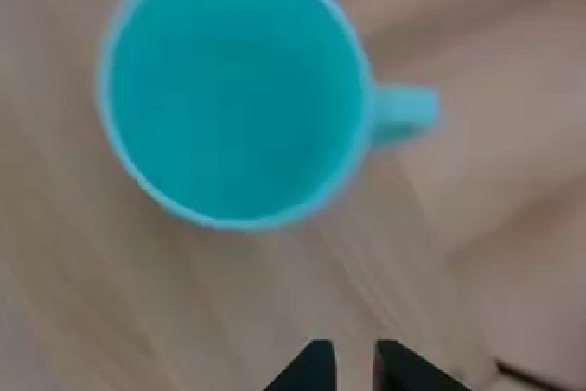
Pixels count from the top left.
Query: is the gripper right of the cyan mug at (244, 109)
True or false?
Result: True.
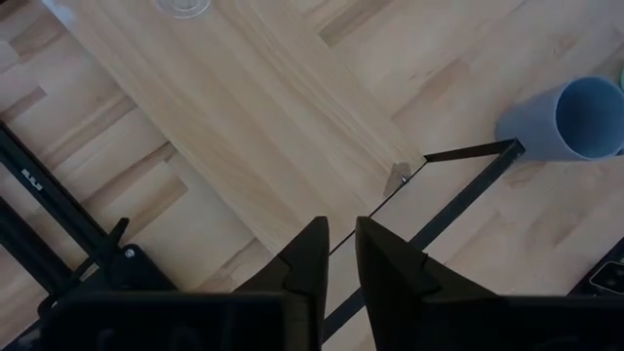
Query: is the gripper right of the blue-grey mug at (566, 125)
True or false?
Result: False.
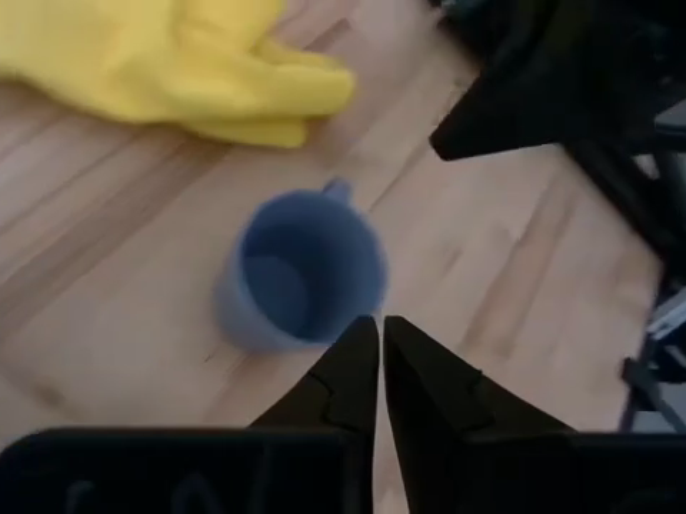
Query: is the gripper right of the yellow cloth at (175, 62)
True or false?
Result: True.
